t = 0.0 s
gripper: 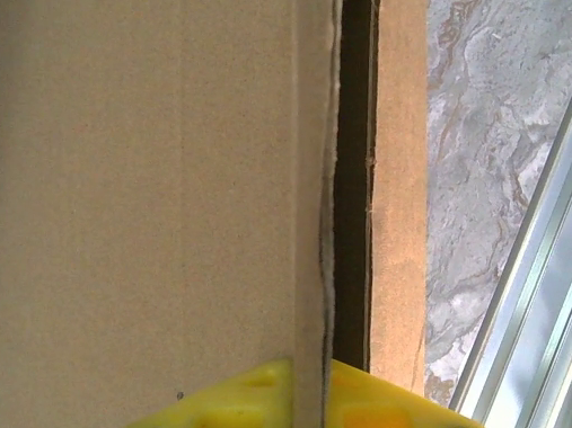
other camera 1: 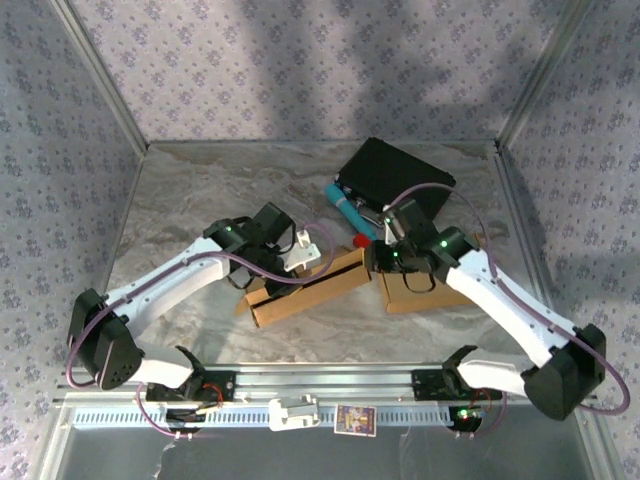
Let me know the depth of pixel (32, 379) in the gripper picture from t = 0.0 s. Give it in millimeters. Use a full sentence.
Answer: The distance between the lens and pixel (32, 379) in the gripper picture from t = 0.0 s is 178 millimeters.
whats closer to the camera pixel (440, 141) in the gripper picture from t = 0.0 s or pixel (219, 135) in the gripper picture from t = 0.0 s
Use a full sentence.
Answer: From the camera's viewpoint, the closer of pixel (440, 141) in the gripper picture from t = 0.0 s and pixel (219, 135) in the gripper picture from t = 0.0 s is pixel (219, 135) in the gripper picture from t = 0.0 s.
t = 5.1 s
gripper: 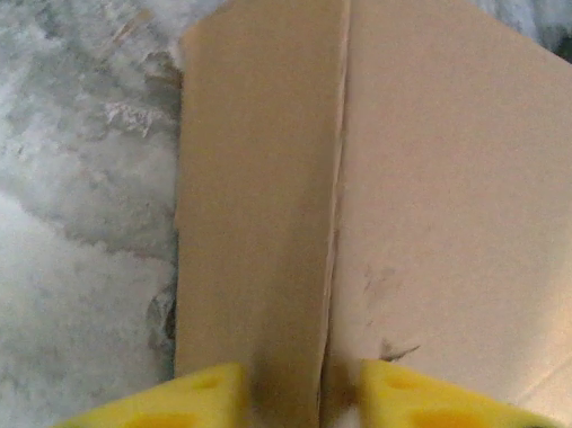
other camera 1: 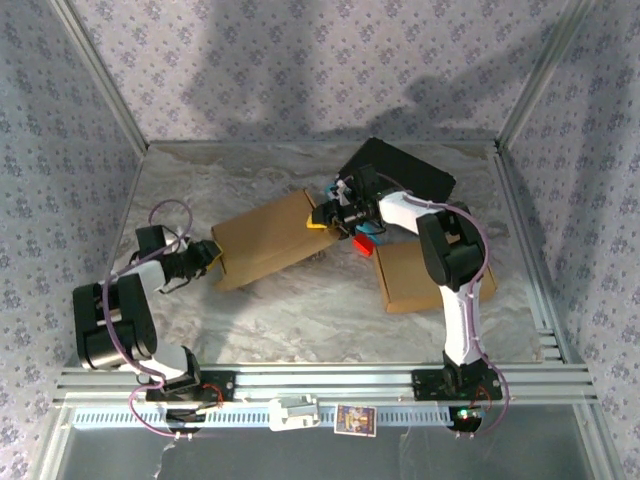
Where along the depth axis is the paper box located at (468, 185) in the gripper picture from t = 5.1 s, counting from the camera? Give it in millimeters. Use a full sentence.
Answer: The paper box located at (468, 185) in the gripper picture from t = 5.1 s appears at a camera distance of 118 millimeters.
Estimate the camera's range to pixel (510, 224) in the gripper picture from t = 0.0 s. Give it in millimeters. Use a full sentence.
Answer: Seen from the camera, pixel (510, 224) in the gripper picture from t = 0.0 s lies at a depth of 253 millimeters.
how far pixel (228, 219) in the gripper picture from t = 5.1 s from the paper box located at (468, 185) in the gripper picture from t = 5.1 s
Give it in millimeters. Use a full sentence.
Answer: The Euclidean distance from pixel (228, 219) in the gripper picture from t = 5.1 s to the paper box located at (468, 185) in the gripper picture from t = 5.1 s measures 65 millimeters.
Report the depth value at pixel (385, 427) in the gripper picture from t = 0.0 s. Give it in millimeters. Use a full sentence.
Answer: As far as I can tell, pixel (385, 427) in the gripper picture from t = 0.0 s is 70 millimeters from the camera.
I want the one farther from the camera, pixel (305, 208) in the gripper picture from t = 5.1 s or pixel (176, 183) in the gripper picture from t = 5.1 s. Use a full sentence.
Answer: Between pixel (305, 208) in the gripper picture from t = 5.1 s and pixel (176, 183) in the gripper picture from t = 5.1 s, the greater distance from the camera belongs to pixel (176, 183) in the gripper picture from t = 5.1 s.
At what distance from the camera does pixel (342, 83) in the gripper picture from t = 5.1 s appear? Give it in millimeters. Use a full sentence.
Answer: Pixel (342, 83) in the gripper picture from t = 5.1 s appears at a camera distance of 80 millimeters.
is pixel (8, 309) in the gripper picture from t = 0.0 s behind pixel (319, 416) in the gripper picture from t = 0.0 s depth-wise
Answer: Yes.
